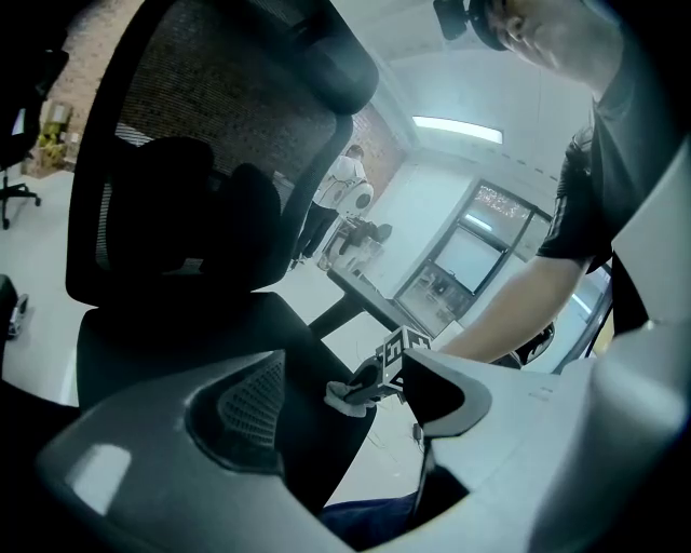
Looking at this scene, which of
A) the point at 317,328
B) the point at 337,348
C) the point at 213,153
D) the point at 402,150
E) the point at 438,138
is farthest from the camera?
the point at 402,150

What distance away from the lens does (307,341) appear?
15.14 inches

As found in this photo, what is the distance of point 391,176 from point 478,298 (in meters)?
2.66

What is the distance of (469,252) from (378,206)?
180.3 cm

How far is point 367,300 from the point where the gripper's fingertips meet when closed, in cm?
25.0

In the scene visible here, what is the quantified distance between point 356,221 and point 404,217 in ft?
2.71

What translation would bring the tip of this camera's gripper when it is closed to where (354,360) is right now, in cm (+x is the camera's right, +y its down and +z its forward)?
(6.3, 62.8, 110.2)

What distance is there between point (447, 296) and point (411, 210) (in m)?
1.55

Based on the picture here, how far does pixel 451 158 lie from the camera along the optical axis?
214.5cm

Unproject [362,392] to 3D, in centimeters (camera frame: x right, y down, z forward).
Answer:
(3.2, 23.2, 27.9)

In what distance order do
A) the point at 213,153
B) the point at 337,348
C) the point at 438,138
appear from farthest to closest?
the point at 438,138 → the point at 337,348 → the point at 213,153

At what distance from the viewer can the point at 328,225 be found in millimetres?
1948

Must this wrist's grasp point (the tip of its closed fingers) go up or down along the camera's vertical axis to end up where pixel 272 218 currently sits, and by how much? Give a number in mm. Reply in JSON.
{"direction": "up", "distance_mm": 179}

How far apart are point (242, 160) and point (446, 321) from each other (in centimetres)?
292.7

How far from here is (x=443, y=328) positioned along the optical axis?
234.1 centimetres

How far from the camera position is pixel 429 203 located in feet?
7.75

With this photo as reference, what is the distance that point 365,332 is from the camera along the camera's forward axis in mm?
1667

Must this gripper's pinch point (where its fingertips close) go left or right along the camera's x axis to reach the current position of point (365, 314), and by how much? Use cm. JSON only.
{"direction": "right", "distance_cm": 24.0}

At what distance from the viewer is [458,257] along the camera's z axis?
7.591 feet

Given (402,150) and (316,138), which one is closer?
(316,138)

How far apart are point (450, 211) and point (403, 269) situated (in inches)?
46.30

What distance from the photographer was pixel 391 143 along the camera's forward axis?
239.2cm

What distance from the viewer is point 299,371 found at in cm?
31.7

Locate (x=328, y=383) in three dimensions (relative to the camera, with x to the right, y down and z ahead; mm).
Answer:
(-36, 230, 305)

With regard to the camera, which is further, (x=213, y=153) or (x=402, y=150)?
(x=402, y=150)

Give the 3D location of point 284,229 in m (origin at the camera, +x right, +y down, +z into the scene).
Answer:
(-0.148, -0.110, 0.373)

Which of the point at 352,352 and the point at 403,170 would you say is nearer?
the point at 352,352
